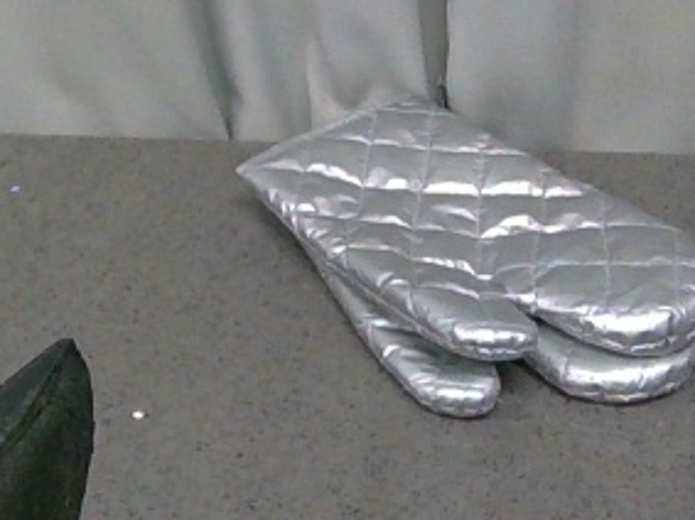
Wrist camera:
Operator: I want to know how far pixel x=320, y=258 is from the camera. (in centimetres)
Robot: 54.8
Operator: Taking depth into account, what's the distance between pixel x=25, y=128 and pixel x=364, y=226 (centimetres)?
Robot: 29.3
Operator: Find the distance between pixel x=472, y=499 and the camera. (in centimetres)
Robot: 44.4
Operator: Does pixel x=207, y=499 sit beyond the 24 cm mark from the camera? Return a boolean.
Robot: true
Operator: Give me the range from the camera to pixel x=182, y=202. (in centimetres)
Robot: 63.6
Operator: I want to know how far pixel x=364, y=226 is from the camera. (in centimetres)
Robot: 55.3
